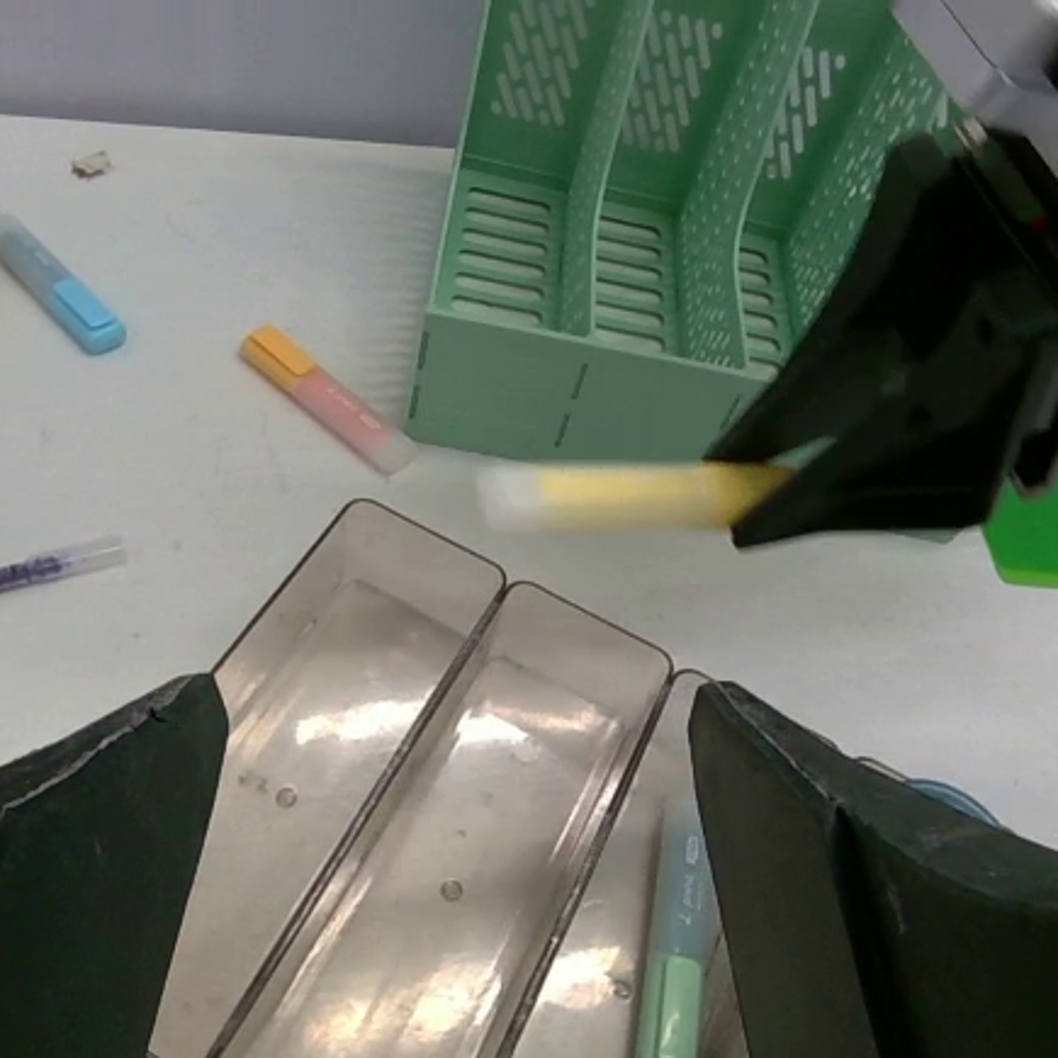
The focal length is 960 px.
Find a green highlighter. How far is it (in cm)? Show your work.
Pixel: (682, 942)
Opposite edges: (650, 940), (713, 947)
Size in pixels = √((713 - 650)² + (947 - 940)²) = 63 px
Real size ≈ 2.5 cm
Depth = focal length × real size / size in pixels = 960 × 2.5 / 63 = 38.1 cm
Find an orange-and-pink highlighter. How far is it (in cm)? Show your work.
Pixel: (271, 351)
Opposite edges: (250, 334), (405, 464)
Size in pixels = √((405 - 250)² + (464 - 334)²) = 202 px
Real size ≈ 11.4 cm
Depth = focal length × real size / size in pixels = 960 × 11.4 / 202 = 54.2 cm
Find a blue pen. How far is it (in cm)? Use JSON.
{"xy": [23, 254], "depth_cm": 53.3}
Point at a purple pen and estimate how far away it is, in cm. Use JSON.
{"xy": [76, 560], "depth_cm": 44.4}
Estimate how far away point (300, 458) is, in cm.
50.3
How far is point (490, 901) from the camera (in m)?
0.390
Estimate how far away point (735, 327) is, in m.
0.533
